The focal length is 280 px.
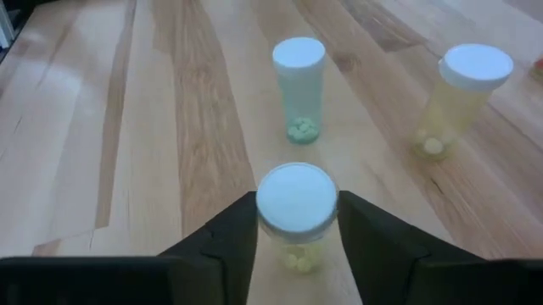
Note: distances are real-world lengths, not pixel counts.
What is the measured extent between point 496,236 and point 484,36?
17.8cm

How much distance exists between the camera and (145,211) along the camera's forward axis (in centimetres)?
16.4

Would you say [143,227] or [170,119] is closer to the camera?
[143,227]

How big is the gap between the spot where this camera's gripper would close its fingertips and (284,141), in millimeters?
79

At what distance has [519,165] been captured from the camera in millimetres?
153

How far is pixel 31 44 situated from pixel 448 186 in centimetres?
43.0

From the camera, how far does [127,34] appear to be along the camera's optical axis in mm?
300

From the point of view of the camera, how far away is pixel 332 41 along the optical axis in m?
0.245

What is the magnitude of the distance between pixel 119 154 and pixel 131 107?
49 mm

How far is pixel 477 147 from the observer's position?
164 millimetres

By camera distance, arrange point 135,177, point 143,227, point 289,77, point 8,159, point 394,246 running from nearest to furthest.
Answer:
point 394,246, point 289,77, point 143,227, point 135,177, point 8,159

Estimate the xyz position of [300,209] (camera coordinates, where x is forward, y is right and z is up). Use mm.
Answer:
(88, 9, -18)

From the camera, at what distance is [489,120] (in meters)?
0.174

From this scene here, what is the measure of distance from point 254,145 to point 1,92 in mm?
262

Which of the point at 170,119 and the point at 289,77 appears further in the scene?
the point at 170,119

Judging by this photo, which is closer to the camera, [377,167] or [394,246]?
[394,246]

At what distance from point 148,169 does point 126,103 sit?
0.078 m

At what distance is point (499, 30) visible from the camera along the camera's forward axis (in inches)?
8.97

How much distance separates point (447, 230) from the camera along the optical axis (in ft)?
0.450

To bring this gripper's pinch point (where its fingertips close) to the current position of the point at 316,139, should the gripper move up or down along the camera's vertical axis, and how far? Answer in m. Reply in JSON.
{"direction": "up", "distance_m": 0.028}

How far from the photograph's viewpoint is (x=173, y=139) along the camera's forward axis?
0.197 meters

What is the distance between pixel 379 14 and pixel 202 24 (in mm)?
181

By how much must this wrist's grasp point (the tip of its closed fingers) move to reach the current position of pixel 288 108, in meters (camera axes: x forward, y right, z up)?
(0.050, -0.001, 0.044)

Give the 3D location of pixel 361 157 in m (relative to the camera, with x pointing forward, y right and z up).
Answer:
(0.169, 0.055, -0.002)

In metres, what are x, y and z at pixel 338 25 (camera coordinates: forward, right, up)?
(0.260, 0.063, 0.122)

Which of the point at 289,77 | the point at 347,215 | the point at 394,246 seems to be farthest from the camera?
the point at 289,77

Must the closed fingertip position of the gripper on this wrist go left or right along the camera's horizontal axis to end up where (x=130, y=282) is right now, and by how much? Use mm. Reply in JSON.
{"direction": "left", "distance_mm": 29}
